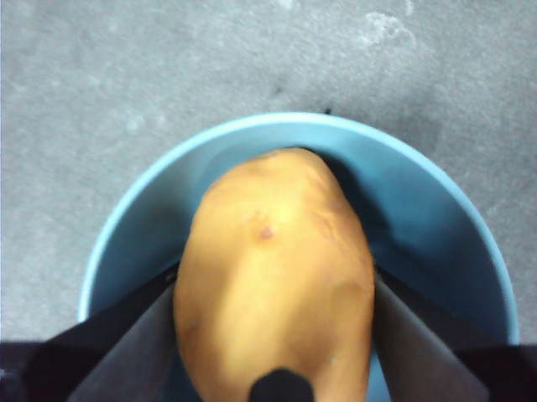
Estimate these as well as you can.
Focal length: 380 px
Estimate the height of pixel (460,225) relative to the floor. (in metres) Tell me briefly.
Relative to the floor, the height of pixel (460,225) is 0.050 m.
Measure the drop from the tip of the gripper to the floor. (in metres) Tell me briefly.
The fingertips are 0.029 m off the floor.
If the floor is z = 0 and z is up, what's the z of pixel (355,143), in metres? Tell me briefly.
Measured up from the floor, pixel (355,143) is at 0.046 m.
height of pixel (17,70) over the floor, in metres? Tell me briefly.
Pixel (17,70) is 0.000 m above the floor.
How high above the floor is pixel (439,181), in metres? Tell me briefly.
Pixel (439,181) is 0.053 m above the floor.
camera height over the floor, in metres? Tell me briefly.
The camera is 0.163 m above the floor.
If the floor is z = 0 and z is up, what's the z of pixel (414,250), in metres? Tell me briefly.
Measured up from the floor, pixel (414,250) is at 0.022 m.
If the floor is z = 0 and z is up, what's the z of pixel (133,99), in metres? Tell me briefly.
Pixel (133,99) is 0.000 m above the floor.
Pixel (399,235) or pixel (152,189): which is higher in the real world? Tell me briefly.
The one that's higher is pixel (152,189).
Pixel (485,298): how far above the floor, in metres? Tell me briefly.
Relative to the floor, the height of pixel (485,298) is 0.050 m.
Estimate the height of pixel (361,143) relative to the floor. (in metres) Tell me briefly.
Relative to the floor, the height of pixel (361,143) is 0.048 m.
